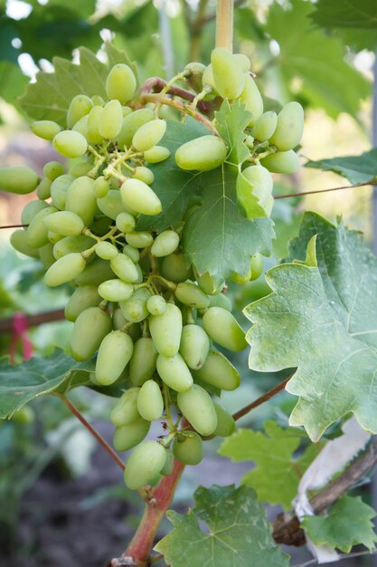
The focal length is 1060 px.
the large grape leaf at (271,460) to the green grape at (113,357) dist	22.0 cm
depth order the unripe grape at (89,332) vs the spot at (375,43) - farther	the spot at (375,43)
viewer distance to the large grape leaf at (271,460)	65.8 cm
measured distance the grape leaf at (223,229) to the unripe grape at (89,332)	7.8 cm
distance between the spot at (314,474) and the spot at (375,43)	33.4 cm
